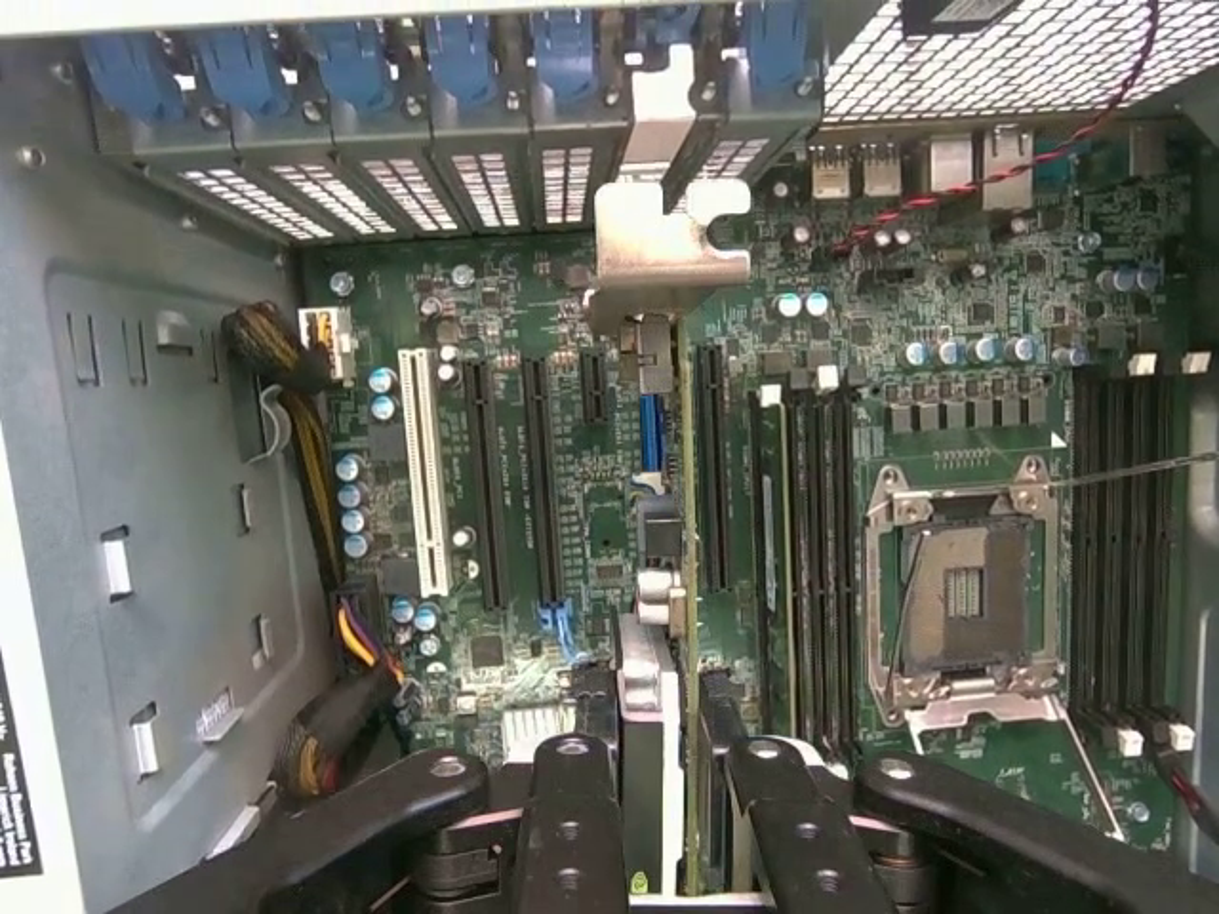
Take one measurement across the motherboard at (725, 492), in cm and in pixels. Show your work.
Actual size ≈ 31.5 cm
Edge pixels: (337, 478), (1176, 510)
Size in the image = √((1176 - 337)² + (510 - 478)²) = 840 px
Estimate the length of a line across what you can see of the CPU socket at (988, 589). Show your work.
Actual size ≈ 7.7 cm
Edge pixels: (865, 593), (1057, 587)
Size in the image = √((1057 - 865)² + (593 - 587)²) = 192 px
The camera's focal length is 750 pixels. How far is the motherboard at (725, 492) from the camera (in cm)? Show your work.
Distance from the camera = focal length · actual size / size in the image = 750 · 31.5 / 840 = 28.1 cm
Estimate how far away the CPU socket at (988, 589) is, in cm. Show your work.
Distance from the camera = focal length · actual size / size in the image = 750 · 7.7 / 192 = 30.1 cm
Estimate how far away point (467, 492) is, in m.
0.27
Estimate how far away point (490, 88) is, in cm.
14.7
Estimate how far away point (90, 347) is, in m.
0.15
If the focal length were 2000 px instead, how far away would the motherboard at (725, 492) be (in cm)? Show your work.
Distance from the camera = focal length · actual size / size in the image = 2000 · 31.5 / 840 = 75.0 cm
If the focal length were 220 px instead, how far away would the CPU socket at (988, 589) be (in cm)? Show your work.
Distance from the camera = focal length · actual size / size in the image = 220 · 7.7 / 192 = 8.8 cm
